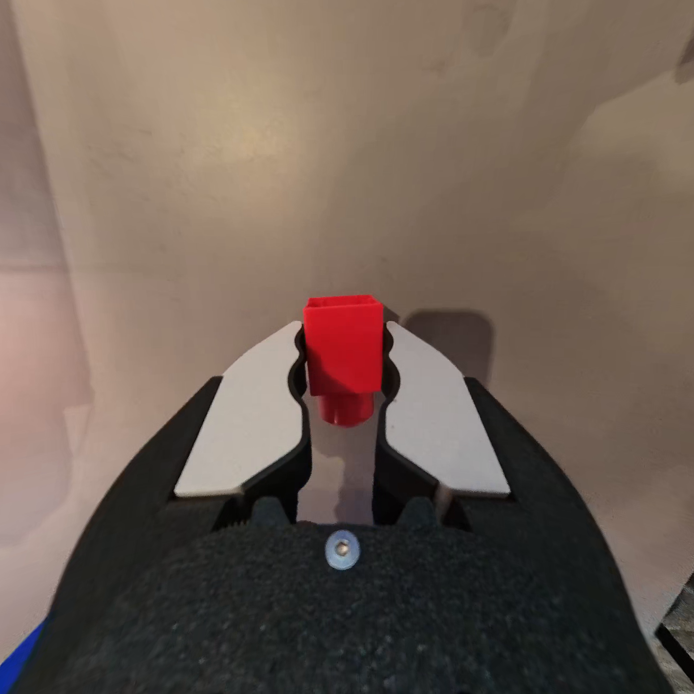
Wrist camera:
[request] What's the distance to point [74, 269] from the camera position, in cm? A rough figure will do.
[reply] ~16 cm
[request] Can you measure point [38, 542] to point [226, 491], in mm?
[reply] ~280 mm
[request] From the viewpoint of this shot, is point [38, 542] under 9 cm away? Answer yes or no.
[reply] No
